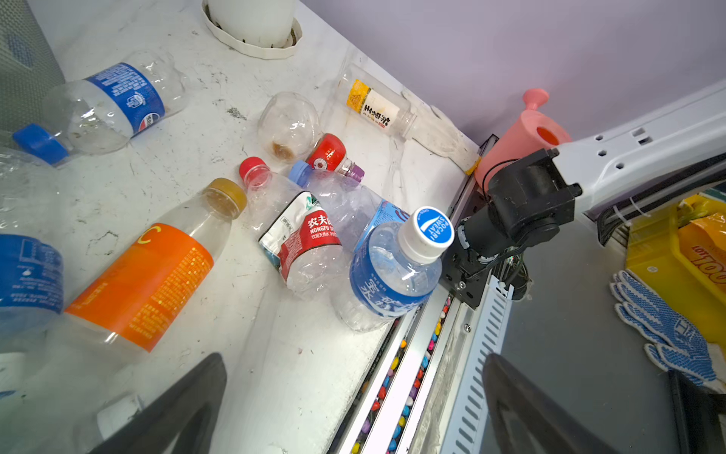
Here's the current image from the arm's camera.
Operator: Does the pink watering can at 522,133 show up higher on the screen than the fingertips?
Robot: Yep.
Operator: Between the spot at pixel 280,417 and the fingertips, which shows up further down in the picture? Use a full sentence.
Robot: In the picture, the spot at pixel 280,417 appears further down.
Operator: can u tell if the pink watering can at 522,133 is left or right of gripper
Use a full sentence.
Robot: The pink watering can at 522,133 lies to the gripper's right.
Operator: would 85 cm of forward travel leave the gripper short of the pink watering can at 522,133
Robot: nope
